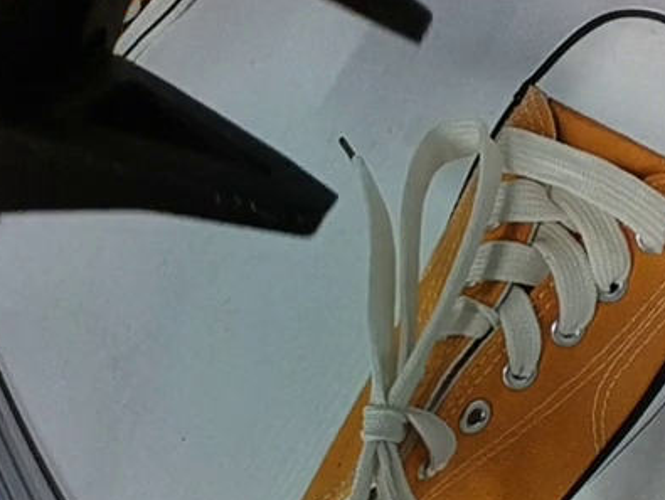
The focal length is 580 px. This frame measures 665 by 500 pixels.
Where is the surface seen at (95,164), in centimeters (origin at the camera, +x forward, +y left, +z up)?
(10.0, 4.4, 1.6)

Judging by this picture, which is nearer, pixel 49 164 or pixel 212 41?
pixel 49 164

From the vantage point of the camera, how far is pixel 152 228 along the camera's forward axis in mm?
324

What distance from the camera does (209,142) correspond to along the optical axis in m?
0.132

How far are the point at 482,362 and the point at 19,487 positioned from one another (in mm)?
380

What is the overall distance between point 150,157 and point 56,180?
0.019 metres

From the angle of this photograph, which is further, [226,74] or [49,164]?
[226,74]

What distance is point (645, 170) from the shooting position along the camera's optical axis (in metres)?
0.134

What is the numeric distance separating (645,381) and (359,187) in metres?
0.142

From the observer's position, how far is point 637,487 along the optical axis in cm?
15.4

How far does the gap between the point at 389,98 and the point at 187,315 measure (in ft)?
0.478

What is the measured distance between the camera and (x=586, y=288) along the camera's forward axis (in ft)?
0.441

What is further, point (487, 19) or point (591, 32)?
point (487, 19)

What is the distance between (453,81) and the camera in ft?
0.738

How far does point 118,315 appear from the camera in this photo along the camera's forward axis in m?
0.328

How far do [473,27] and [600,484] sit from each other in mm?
182

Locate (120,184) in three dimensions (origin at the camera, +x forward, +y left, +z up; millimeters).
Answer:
(103, 40, 13)

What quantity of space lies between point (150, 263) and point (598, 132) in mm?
249

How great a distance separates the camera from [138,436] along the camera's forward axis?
0.298 meters

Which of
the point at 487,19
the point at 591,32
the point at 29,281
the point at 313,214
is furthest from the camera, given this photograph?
the point at 29,281

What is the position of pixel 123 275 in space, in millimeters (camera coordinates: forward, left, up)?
(331, 124, -13)

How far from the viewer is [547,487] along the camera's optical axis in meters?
0.139

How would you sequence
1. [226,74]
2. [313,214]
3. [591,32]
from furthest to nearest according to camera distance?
[226,74], [591,32], [313,214]
